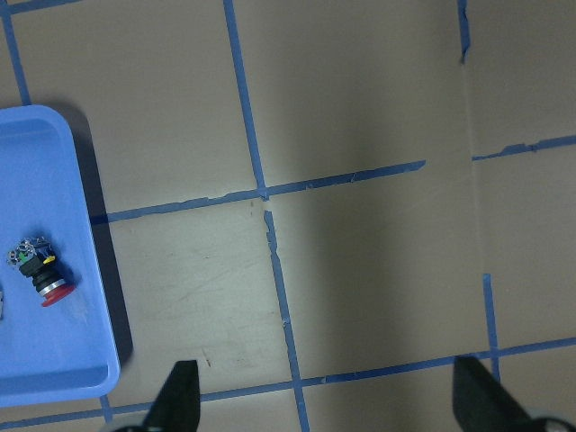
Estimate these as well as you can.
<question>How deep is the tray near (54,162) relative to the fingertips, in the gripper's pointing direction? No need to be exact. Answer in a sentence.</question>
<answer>I'd say 32 cm.</answer>
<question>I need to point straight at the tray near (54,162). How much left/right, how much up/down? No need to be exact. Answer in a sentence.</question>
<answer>Adjust 28 cm left and 9 cm up.</answer>
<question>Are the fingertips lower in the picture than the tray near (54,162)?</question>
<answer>Yes.</answer>
